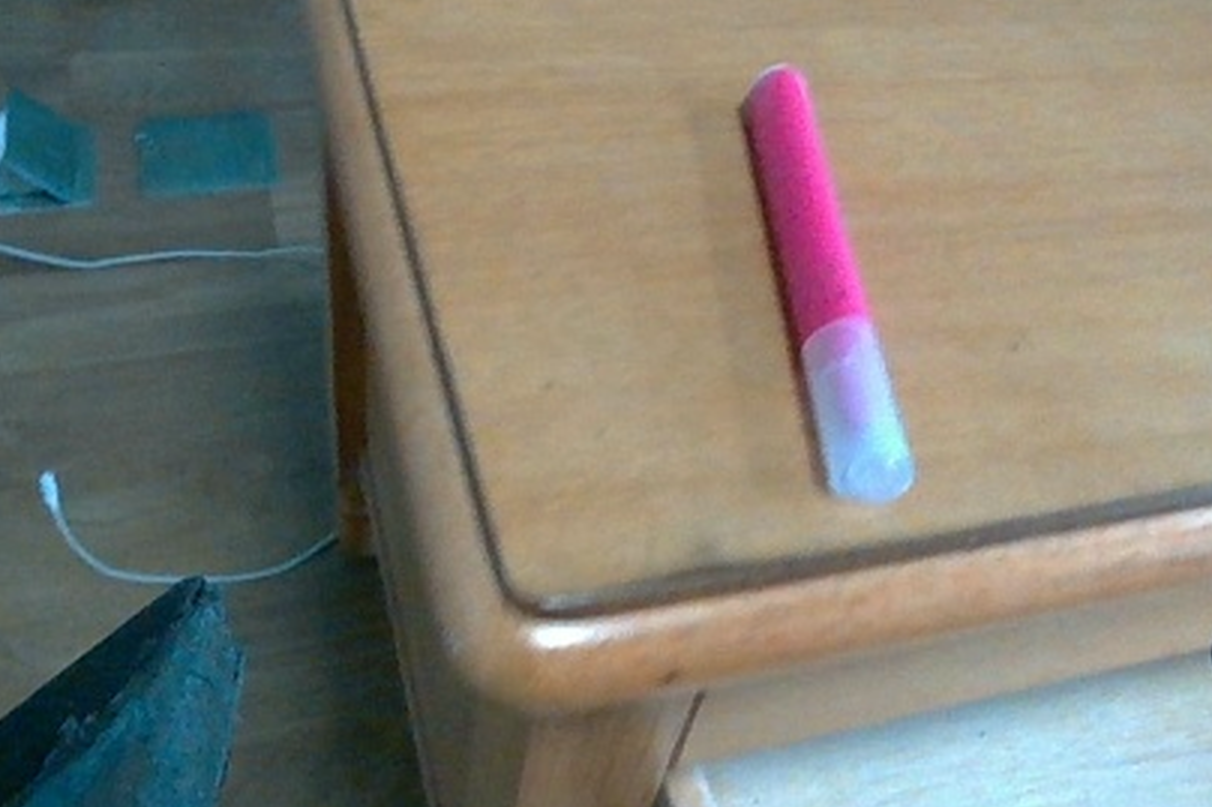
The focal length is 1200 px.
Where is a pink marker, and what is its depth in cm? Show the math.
Location: (853, 403)
Edges: (788, 295), (860, 275)
Span in the image = √((860 − 788)² + (295 − 275)²) = 75 px
Physical span ≈ 1.6 cm
Distance from the camera = focal length × physical span / span in the image = 1200 × 1.6 / 75 = 25.6 cm
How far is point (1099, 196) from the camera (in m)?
0.329
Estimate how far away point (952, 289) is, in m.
0.289
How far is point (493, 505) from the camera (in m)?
0.224
